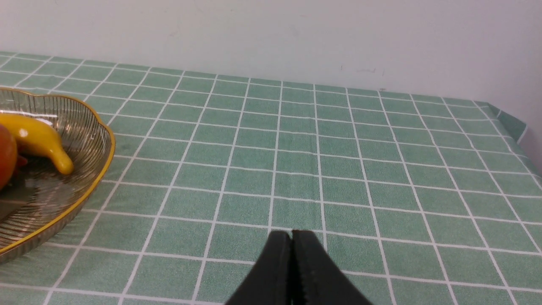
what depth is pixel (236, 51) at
54.8 cm
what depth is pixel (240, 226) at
33.0 cm
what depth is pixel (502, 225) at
36.1 cm
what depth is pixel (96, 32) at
54.2 cm
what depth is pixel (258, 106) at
50.1 cm
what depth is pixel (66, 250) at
29.3 cm
